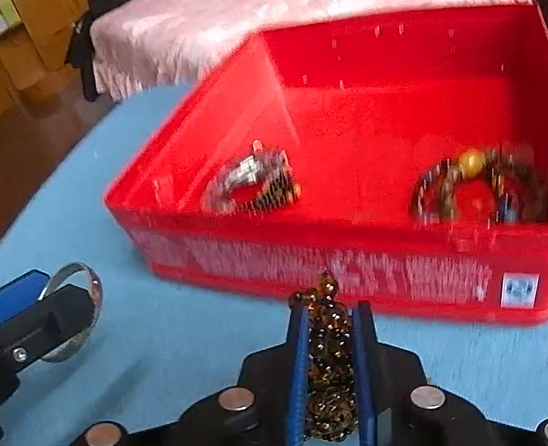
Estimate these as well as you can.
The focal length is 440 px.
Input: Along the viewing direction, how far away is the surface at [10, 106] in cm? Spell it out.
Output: Three hundred five centimetres.
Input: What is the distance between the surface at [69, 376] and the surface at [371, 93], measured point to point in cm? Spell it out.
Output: Thirty-two centimetres.
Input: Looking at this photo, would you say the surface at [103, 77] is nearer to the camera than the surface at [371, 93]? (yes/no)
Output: No.
